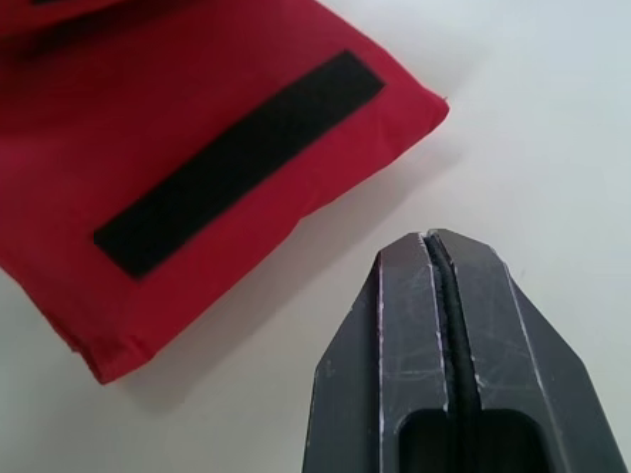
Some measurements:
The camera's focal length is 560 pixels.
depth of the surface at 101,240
Around 18.5 cm.
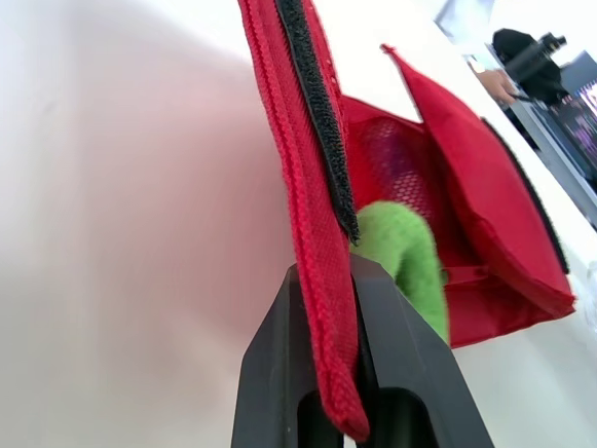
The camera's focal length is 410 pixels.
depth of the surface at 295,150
Around 6.9 cm.
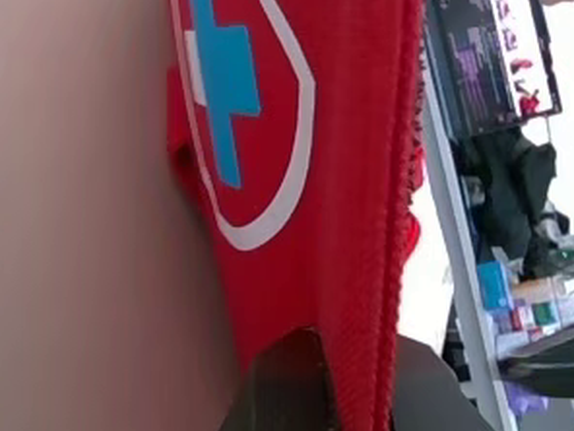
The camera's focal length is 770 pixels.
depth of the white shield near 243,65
Around 11.8 cm.
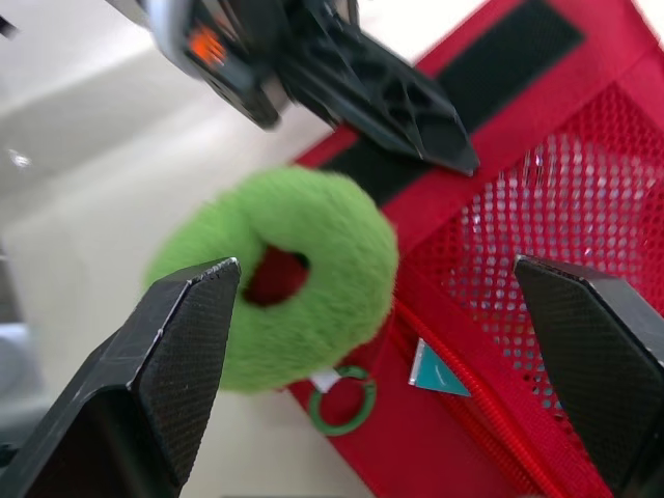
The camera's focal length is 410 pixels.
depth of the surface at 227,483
Around 13.7 cm.
